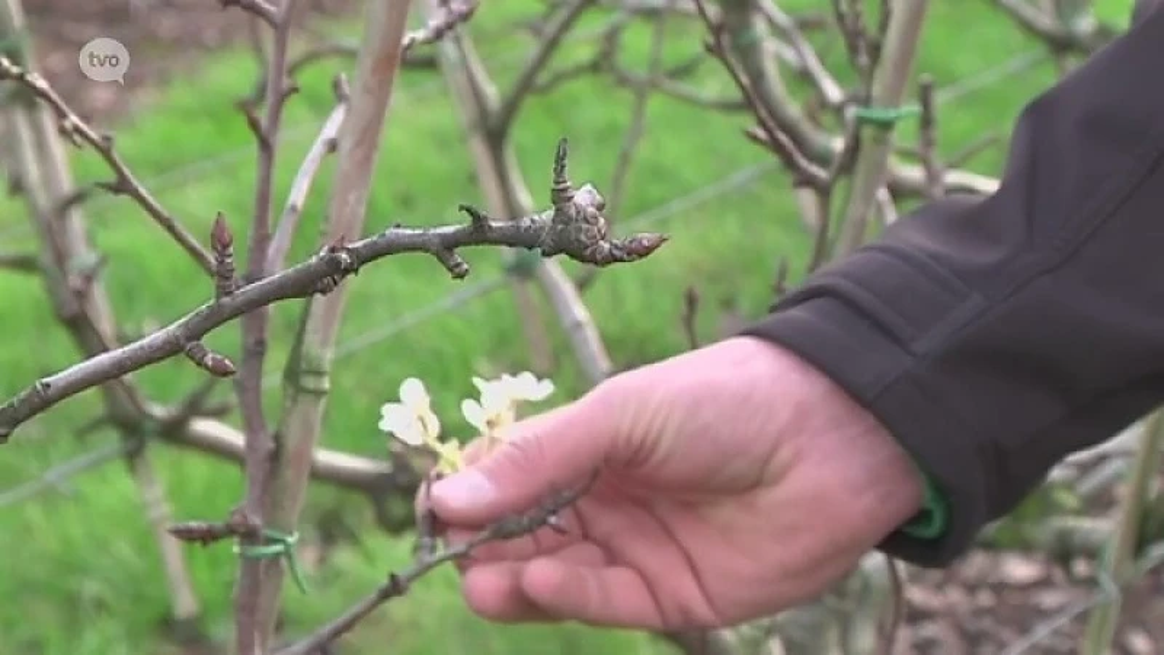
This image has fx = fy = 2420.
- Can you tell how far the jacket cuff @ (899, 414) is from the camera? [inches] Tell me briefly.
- Roughly 38.0 in from the viewpoint.
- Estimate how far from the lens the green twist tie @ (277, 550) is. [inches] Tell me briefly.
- Depth: 35.1 in.
